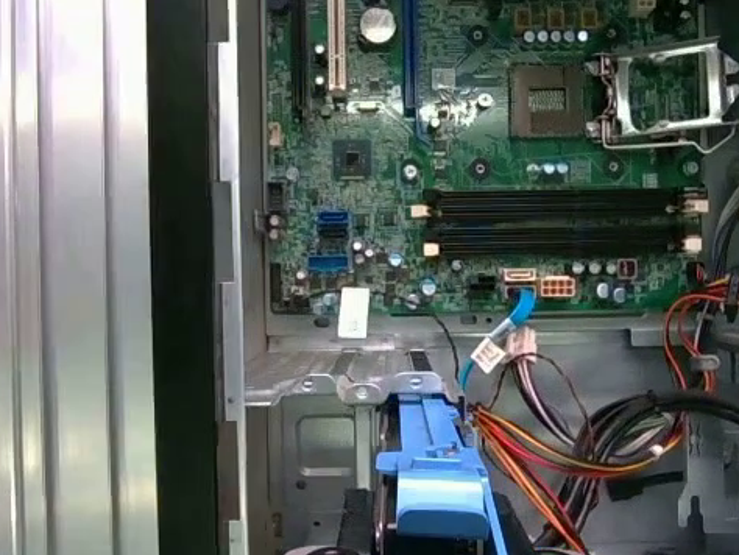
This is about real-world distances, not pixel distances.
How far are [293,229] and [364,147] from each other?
2.37 inches

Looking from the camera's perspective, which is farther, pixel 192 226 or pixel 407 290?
pixel 407 290

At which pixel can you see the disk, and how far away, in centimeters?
[437,513], 12.0 centimeters

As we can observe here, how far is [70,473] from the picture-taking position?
0.372m

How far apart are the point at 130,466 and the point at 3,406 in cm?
8.4

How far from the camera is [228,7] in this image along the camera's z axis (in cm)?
19.6

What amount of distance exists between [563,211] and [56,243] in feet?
0.969

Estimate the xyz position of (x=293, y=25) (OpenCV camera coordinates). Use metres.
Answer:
(-0.042, -0.140, 0.343)

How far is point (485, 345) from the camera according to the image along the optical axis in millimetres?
293

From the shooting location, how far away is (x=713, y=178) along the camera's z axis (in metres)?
0.347

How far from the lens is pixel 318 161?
0.345m

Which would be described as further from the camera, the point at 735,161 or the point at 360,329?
the point at 735,161

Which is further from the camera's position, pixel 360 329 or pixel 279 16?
pixel 279 16

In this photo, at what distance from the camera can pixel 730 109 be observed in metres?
0.319

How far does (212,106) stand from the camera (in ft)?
0.633

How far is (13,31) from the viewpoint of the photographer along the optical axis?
37.0 centimetres

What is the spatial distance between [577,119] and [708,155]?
0.082 meters

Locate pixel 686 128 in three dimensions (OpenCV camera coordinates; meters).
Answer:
(0.168, -0.079, 0.319)
